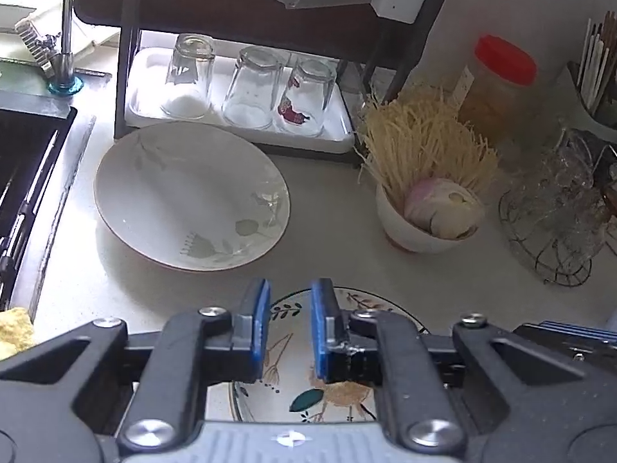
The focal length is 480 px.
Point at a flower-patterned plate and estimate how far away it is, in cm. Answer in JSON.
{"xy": [288, 391], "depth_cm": 35.5}
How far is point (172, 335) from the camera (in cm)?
9.1
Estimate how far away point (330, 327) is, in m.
0.11
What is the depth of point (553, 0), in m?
0.60
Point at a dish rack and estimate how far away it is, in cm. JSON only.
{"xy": [10, 150], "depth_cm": 52.0}
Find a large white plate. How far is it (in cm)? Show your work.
Pixel: (192, 196)
Opposite edges: (99, 166), (285, 228)
Size in pixels = sqrt((285 - 99)^2 + (228 - 166)^2) = 196 px
True size: about 18.8 cm
Depth = focal length * true size / size in pixels = 480 * 18.8 / 196 = 46.0 cm
